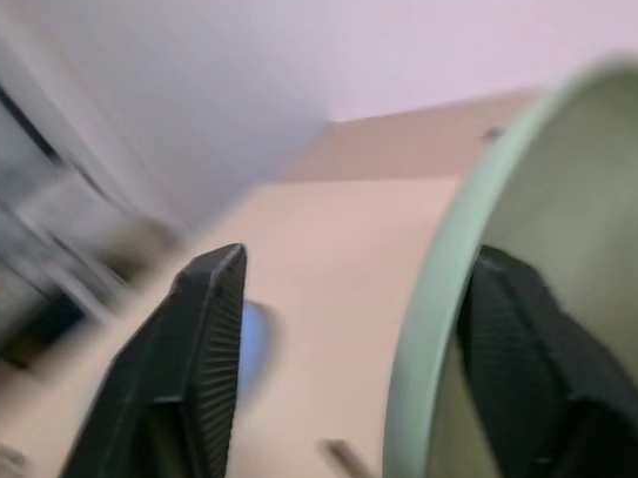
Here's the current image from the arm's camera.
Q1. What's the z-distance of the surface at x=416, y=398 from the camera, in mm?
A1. Approx. 79mm

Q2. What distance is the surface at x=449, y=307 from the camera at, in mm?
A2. Approx. 81mm

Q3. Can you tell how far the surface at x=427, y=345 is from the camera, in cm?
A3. Approx. 8.1cm

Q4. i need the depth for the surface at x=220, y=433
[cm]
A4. Approx. 7.3cm

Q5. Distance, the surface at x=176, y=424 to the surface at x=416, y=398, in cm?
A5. Approx. 4.0cm

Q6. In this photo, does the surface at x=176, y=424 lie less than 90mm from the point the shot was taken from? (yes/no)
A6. Yes

